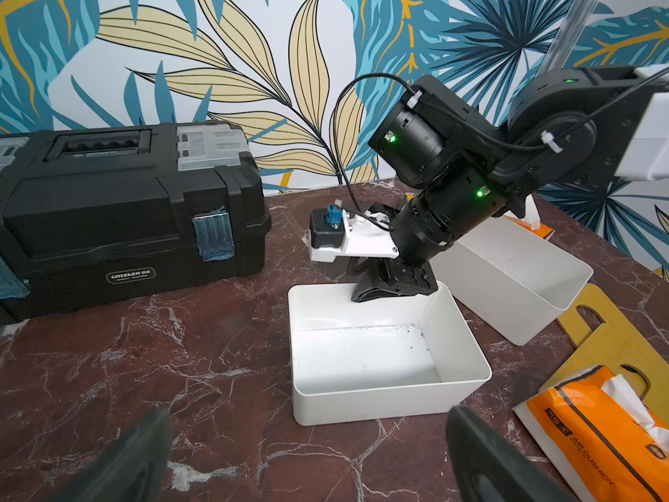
If this image were displayed normally, would the orange plastic-wrapped tissue pack show up on the left or right half?
right
Is a small rightward camera yaw a good way to centre the orange plastic-wrapped tissue pack?
yes
Scanning sideways across the image, starting from which edge, right or left, would the toolbox at pixel <44, 222> turn up later?
right
To tow the toolbox at pixel <44, 222> toward the nearer side edge of the picture, do you pull it right?
no
